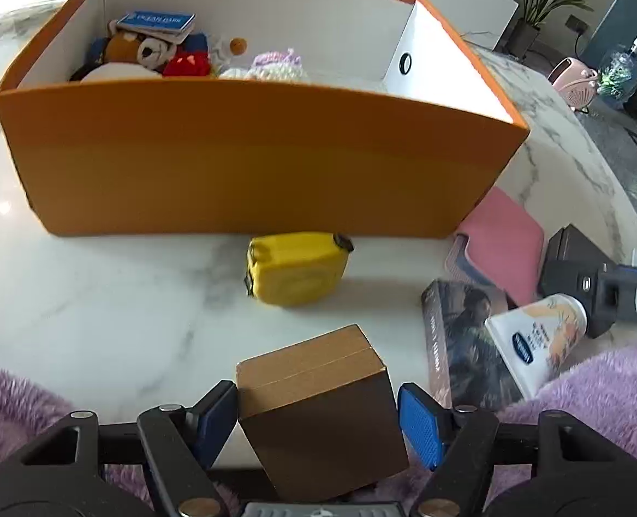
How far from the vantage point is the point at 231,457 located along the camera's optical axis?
0.615 ft

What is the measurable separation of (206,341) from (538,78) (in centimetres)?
69.7

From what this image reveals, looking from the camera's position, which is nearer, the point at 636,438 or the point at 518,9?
the point at 636,438

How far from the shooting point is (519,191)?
37.4cm

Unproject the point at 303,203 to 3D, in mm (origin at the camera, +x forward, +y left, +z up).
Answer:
(246, 9, 33)

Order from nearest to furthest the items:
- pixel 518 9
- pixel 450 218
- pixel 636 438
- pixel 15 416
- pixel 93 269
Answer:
pixel 15 416 < pixel 636 438 < pixel 93 269 < pixel 450 218 < pixel 518 9

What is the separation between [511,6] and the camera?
59.21 inches

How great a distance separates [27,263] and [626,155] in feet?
7.62

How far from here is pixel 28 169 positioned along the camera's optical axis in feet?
0.58

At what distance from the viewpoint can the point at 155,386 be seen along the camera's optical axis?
0.20m

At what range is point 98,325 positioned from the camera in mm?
208

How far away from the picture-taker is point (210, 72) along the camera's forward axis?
0.944ft

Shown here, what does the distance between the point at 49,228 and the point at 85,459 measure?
0.684 feet

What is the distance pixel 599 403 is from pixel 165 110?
271 millimetres

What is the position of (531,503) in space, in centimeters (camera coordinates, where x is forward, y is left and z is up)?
(5.3, -3.6, -4.0)

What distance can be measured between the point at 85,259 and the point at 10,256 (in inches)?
2.33

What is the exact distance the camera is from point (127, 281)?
0.745 feet

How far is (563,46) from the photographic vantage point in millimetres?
1911

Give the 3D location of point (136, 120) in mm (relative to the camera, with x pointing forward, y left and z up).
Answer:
(172, 86, 67)

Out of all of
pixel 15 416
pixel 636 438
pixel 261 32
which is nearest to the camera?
pixel 15 416

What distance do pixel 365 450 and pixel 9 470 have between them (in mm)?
113

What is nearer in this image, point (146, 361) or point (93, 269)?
point (146, 361)
